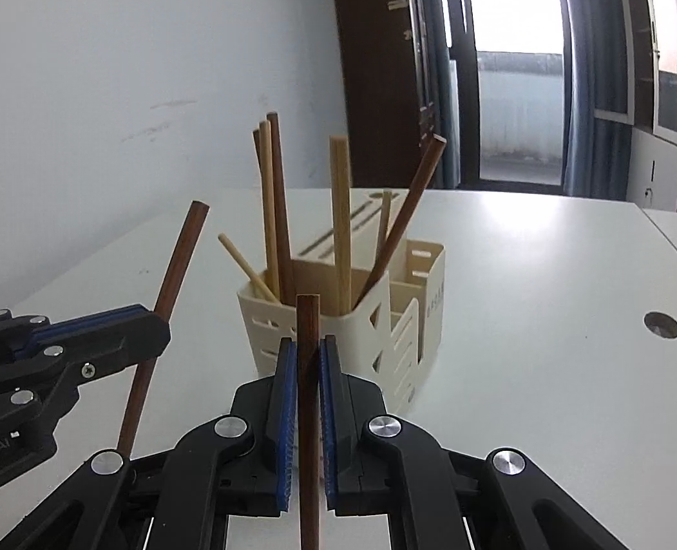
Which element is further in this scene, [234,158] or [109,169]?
[234,158]

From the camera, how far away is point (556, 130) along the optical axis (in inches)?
101.20

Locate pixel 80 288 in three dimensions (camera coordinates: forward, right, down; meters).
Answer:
(0.545, -0.417, 0.026)

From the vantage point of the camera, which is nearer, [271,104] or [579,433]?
[579,433]

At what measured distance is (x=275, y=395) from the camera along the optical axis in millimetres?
88

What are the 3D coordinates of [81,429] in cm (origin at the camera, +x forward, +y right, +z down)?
(28.8, -23.2, 14.5)

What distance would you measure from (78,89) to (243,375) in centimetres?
73.7

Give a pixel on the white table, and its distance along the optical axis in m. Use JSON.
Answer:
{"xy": [573, 288], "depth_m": 0.435}

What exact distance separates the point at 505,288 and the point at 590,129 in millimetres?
2594

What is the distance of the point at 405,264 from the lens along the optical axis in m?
0.327

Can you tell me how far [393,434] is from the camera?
0.075m

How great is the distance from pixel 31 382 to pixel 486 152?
3.260 metres

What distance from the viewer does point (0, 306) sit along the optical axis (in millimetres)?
555

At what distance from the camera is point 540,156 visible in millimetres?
2733

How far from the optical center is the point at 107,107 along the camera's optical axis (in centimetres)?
73.5

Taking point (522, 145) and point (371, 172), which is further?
point (522, 145)

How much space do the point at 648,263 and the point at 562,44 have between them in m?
2.681

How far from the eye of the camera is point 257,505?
0.206ft
